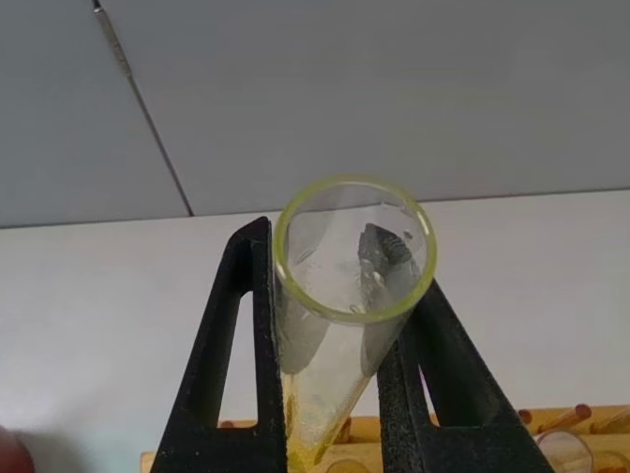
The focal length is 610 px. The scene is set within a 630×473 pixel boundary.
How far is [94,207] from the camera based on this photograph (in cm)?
44.5

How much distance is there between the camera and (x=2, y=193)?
42.0 cm

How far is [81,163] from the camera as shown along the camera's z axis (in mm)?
391

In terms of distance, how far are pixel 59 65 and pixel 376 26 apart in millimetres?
165

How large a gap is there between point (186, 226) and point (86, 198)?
0.250 feet

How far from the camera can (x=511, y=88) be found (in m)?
0.353

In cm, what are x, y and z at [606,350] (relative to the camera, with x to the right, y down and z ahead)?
(18.8, 7.4, 40.2)

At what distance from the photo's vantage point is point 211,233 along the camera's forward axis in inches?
17.96

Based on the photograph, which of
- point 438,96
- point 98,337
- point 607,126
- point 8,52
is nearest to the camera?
point 8,52

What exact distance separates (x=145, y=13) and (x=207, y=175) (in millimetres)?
141

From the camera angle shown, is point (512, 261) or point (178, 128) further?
point (512, 261)

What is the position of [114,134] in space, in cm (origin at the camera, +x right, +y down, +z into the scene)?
(-12.4, -6.3, 36.7)

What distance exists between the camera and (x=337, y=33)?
30.7 centimetres

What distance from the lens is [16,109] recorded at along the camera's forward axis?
34.1 centimetres

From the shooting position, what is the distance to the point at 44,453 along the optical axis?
0.380 meters

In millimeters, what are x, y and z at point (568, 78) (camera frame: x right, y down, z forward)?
(139, -87, 348)

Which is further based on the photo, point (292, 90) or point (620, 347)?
point (620, 347)

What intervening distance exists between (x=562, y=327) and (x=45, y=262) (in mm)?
375

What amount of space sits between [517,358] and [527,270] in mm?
65

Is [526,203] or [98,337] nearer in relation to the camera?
[98,337]

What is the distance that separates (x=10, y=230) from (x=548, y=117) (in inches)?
15.68

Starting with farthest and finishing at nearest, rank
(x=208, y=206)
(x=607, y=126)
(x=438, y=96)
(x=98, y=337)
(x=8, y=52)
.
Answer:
(x=208, y=206) > (x=98, y=337) > (x=607, y=126) > (x=438, y=96) > (x=8, y=52)

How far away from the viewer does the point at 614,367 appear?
39.6 centimetres
